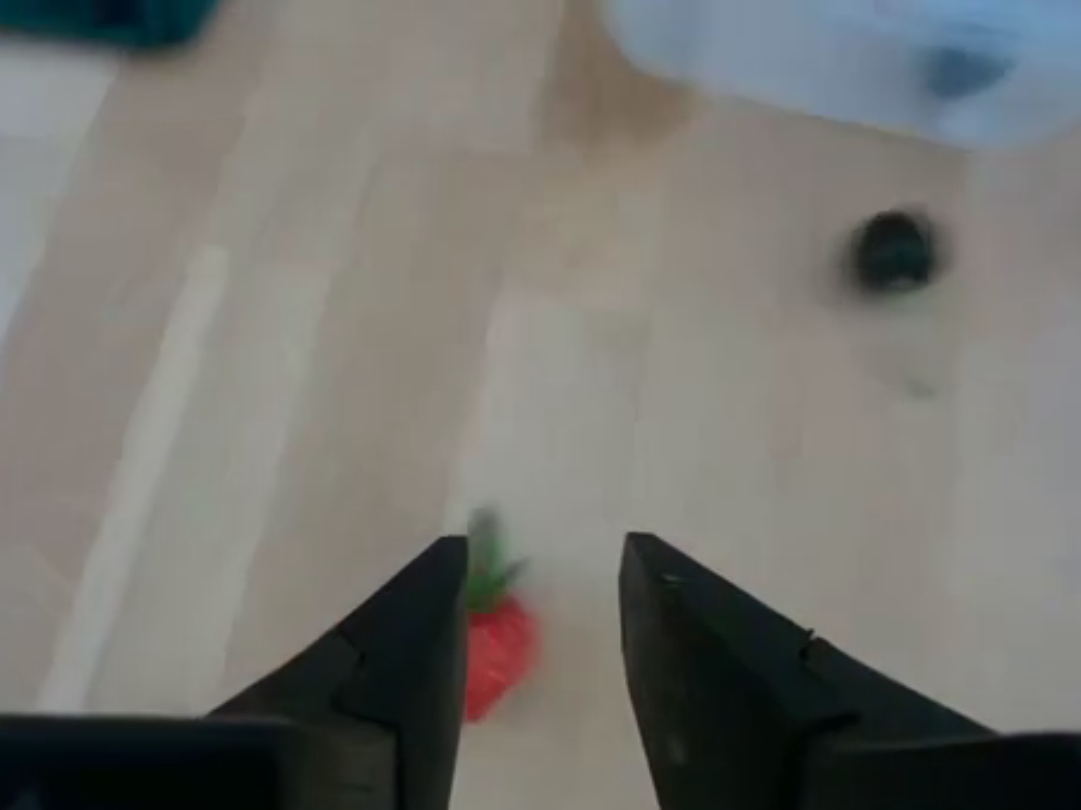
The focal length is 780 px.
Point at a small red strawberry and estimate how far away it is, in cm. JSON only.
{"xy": [499, 653], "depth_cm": 18.6}
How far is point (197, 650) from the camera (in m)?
0.212
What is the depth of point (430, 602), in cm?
8.2
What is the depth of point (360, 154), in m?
0.254
